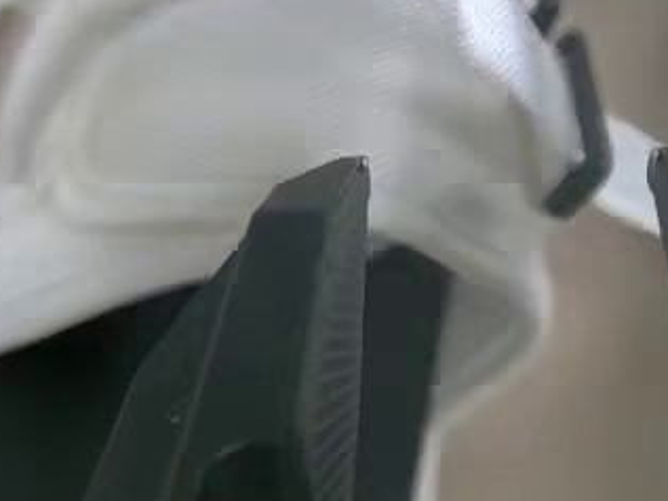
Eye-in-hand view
What is the distance between the camera and the spot at <656, 110>?
=> around 7.9 inches
Which has more distance from the camera: the spot at <247, 243> or the spot at <100, 201>?
=> the spot at <100, 201>
Check whether the spot at <256, 289> lies at a greater depth than the spot at <352, 76>. (yes/no)
=> no
Guess how far the spot at <291, 476> is from the lens.
=> around 2.4 inches
camera to the spot at <70, 224> distance pls
=> around 4.7 inches
The spot at <247, 243> from the spot at <352, 76>, distance?
=> around 1.9 inches
